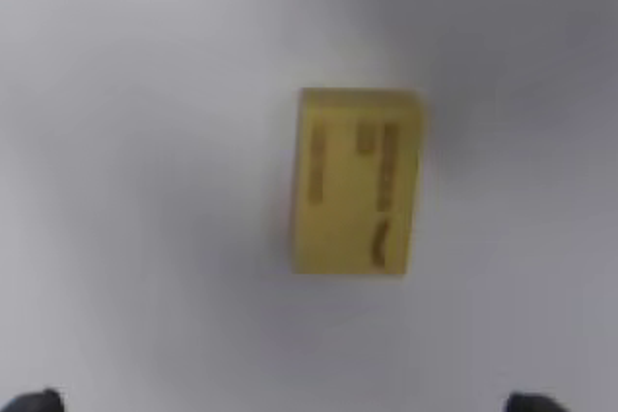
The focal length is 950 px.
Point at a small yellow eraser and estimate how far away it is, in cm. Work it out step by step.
Position in the image: (362, 137)
Opposite edges: (350, 272), (363, 90)
Size in pixels = √((363 − 350)² + (272 − 90)²) = 182 px
Physical size ≈ 3.3 cm
Distance from the camera = focal length × physical size ÷ size in pixels = 950 × 3.3 ÷ 182 = 17.2 cm
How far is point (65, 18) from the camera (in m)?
0.166
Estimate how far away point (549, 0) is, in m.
0.167
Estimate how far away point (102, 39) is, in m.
0.167
